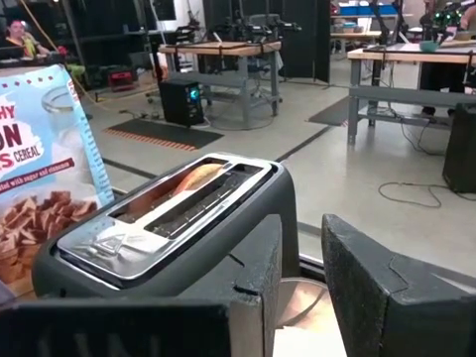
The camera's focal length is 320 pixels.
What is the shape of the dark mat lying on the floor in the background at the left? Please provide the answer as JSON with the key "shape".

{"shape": "rectangle"}

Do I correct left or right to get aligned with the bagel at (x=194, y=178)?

Hmm, left.

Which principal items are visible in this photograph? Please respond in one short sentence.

The photograph shows a toaster, a bag of cereal, black gripper fingers, workbenches and a computer tower.

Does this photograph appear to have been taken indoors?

Yes, it does.

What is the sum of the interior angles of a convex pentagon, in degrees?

540 degrees

